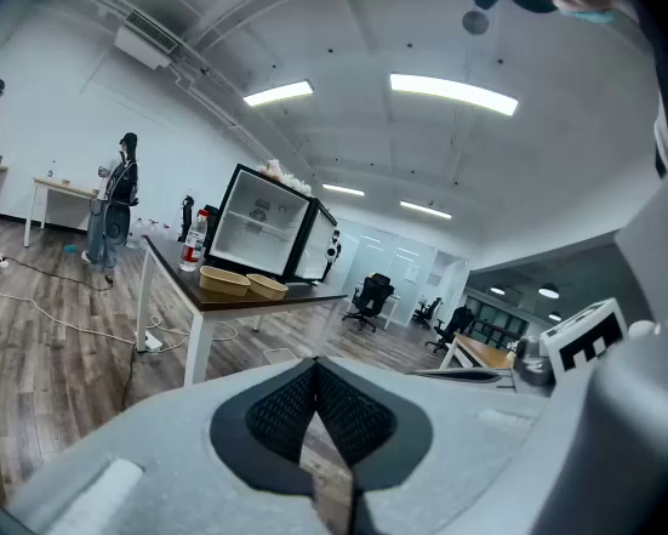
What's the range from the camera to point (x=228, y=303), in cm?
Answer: 48.0 centimetres.
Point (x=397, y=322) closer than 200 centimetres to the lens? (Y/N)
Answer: N.
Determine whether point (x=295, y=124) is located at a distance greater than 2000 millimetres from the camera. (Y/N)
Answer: Y.
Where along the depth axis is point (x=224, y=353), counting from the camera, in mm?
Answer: 1239 millimetres.
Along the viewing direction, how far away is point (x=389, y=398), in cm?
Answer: 6.5 centimetres.
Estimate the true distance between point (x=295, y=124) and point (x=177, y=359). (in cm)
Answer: 498.9 centimetres.
